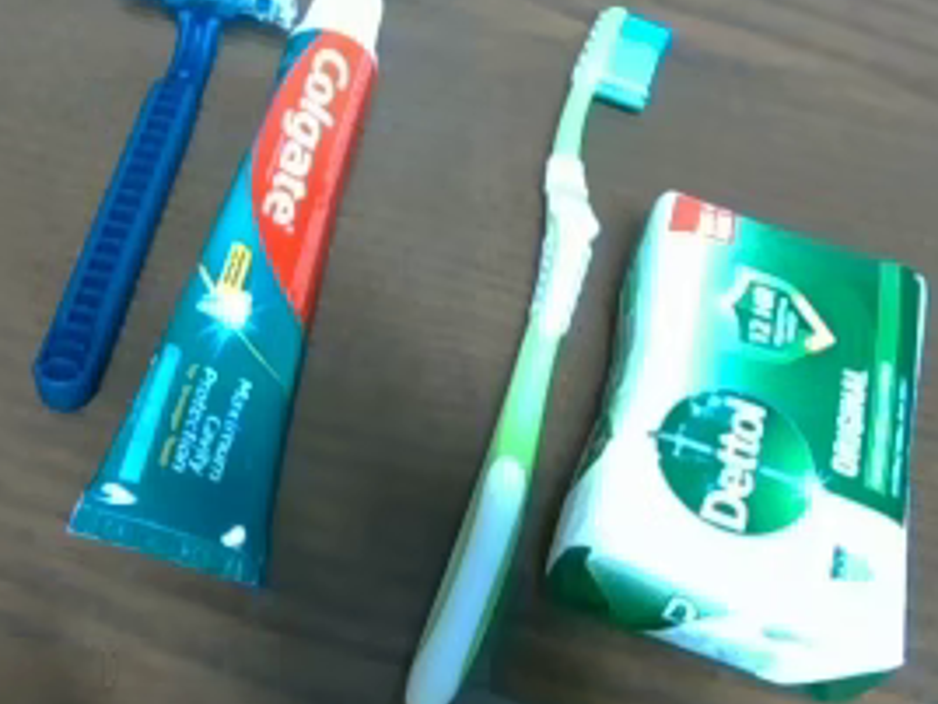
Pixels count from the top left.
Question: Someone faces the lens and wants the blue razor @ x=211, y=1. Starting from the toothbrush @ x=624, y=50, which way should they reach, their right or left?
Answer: right

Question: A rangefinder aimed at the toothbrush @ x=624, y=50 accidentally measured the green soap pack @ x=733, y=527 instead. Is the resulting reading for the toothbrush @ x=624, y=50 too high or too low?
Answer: too low

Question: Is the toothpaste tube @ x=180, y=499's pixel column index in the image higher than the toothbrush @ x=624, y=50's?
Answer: no

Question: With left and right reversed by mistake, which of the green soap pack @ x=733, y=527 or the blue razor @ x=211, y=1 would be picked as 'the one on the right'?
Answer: the blue razor

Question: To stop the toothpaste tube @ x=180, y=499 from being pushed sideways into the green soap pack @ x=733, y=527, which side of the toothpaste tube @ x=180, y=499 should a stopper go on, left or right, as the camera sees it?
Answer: right

